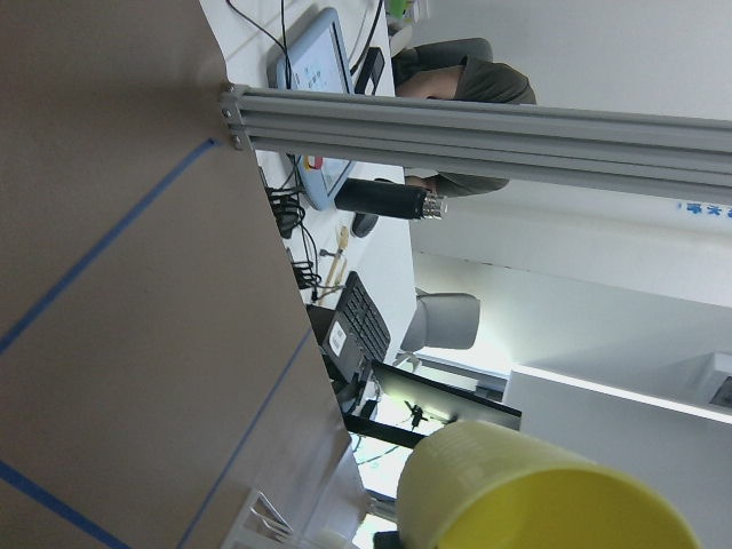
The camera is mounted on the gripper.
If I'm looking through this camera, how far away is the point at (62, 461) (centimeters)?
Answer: The depth is 46.2 cm.
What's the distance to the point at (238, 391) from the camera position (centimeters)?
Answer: 70.8 cm or so.
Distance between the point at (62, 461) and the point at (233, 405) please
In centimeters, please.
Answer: About 25.6 cm, straight-line.
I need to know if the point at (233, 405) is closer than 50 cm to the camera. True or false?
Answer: false
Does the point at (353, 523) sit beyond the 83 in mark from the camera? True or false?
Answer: false
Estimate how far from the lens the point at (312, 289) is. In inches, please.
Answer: 42.9 in or so.
